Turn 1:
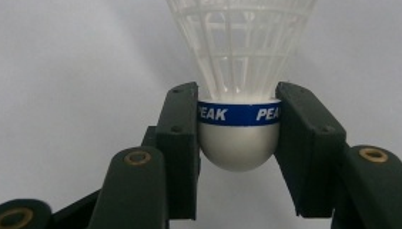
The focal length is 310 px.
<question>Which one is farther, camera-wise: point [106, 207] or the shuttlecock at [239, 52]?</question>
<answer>the shuttlecock at [239, 52]</answer>
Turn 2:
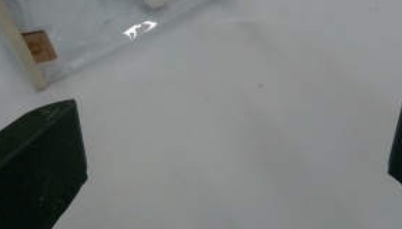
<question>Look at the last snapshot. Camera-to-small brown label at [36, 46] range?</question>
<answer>25.9 cm</answer>
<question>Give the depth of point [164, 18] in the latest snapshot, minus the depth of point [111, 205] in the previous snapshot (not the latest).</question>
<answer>26.1 cm</answer>
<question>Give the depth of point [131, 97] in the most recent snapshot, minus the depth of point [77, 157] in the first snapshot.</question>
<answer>13.3 cm</answer>
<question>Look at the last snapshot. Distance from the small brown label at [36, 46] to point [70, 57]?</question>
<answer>4.6 cm</answer>
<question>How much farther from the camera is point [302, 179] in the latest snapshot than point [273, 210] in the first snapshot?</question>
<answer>9.8 cm</answer>
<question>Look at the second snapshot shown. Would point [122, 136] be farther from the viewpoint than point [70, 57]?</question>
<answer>no</answer>
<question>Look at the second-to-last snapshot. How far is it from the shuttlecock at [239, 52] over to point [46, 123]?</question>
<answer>10.8 cm</answer>
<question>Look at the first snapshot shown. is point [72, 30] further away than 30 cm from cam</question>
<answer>no</answer>
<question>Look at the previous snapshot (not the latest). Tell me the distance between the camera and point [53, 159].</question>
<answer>14.9 cm</answer>
